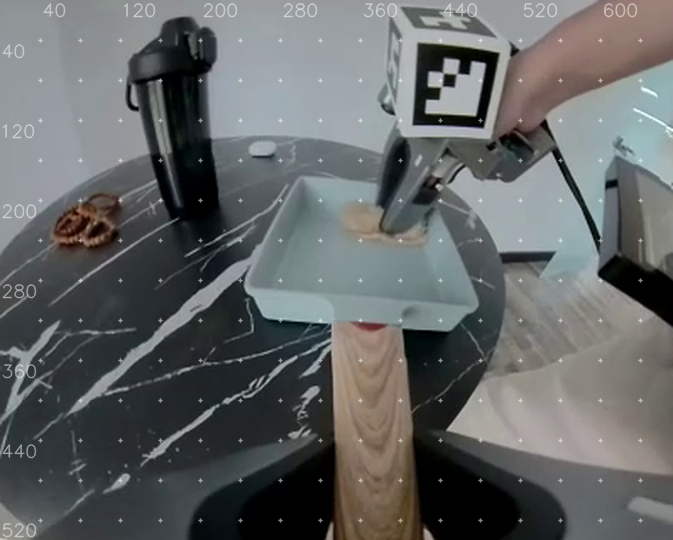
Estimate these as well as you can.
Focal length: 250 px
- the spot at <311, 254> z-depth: 246 millimeters
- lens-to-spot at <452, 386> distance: 147 millimeters
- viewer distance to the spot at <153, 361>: 155 millimeters
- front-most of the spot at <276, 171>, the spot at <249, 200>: the spot at <249, 200>
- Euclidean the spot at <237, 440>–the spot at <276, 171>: 409 millimeters
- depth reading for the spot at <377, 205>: 278 millimeters
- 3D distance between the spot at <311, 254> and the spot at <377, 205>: 94 millimeters
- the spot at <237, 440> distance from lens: 120 millimeters
